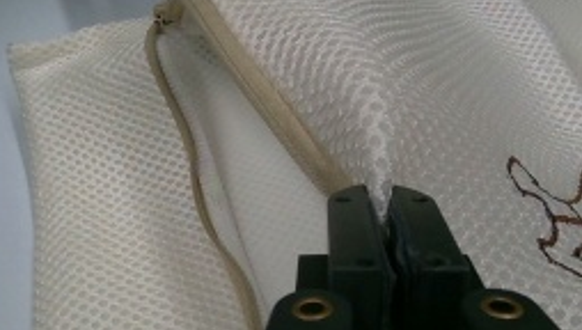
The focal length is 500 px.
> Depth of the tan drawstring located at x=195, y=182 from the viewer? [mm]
Roughly 212 millimeters from the viewpoint.
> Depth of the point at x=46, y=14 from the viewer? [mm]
Roughly 291 millimeters from the viewpoint.
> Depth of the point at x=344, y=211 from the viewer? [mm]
Roughly 92 millimeters from the viewpoint.
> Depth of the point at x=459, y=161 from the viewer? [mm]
Roughly 162 millimeters from the viewpoint.
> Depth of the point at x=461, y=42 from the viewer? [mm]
Roughly 210 millimeters from the viewpoint.
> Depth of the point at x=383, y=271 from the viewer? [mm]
Roughly 74 millimeters from the viewpoint.
